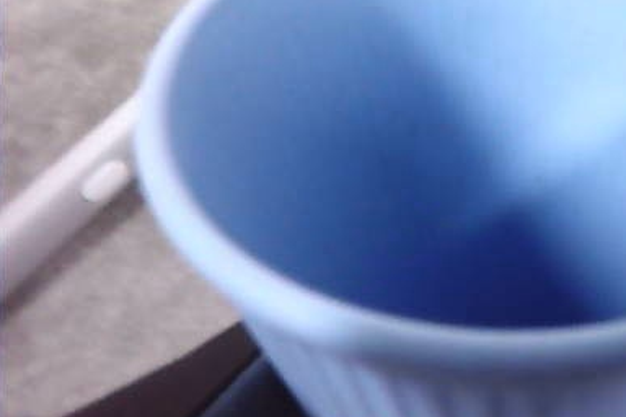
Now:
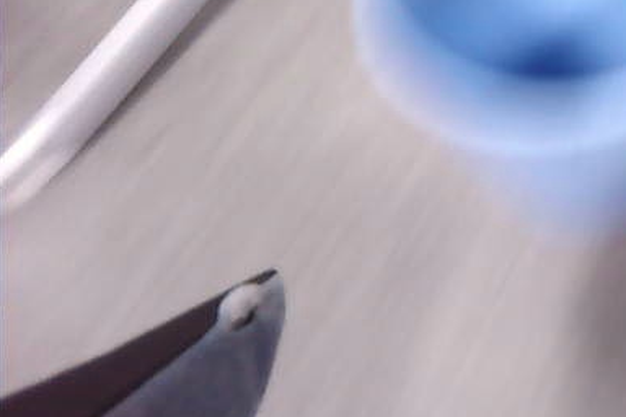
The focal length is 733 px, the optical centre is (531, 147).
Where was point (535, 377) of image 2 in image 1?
out of view
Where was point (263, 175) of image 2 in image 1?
out of view
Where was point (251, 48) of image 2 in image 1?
[108, 298]
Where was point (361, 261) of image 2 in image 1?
out of view
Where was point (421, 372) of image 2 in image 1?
out of view
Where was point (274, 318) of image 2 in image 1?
on the gripper
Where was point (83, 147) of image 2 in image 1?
out of view
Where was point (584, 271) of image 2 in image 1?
out of view
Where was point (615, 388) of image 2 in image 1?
out of view
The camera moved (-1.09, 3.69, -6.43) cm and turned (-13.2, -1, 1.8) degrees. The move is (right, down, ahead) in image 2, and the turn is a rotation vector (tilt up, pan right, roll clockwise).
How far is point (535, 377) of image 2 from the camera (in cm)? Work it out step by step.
Match in image 1: out of view, so can't triangulate
Depth ≈ 22.6 cm
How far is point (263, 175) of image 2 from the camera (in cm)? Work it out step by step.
Match in image 1: out of view, so can't triangulate
Depth ≈ 26.6 cm
